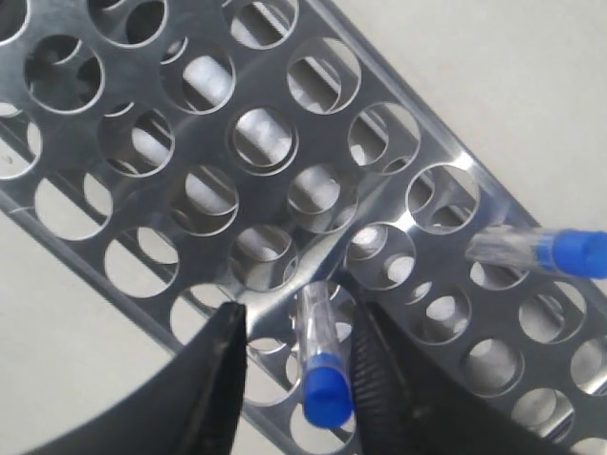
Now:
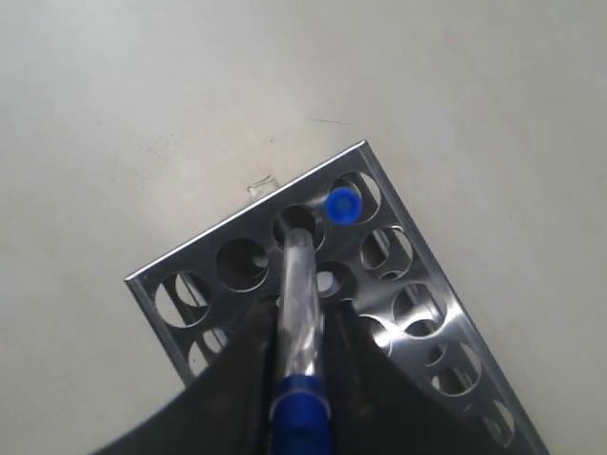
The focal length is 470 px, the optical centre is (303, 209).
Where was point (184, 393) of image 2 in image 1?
on the gripper
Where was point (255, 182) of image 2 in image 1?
out of view
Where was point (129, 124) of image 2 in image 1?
out of view
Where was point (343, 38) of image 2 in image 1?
out of view
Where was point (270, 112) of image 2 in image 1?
out of view
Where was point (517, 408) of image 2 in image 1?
[417, 105]
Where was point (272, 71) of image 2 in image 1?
out of view
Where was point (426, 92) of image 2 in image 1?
out of view
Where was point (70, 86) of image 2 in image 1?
out of view
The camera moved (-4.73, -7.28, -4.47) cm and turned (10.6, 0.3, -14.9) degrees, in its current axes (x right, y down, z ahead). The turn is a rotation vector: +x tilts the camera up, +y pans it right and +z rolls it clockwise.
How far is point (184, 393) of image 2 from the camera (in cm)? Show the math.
Match in image 1: it moves with the camera, so can't triangulate
Estimated depth ≈ 7.6 cm
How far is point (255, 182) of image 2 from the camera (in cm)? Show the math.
Match in image 1: out of view, so can't triangulate
Estimated depth ≈ 27.0 cm
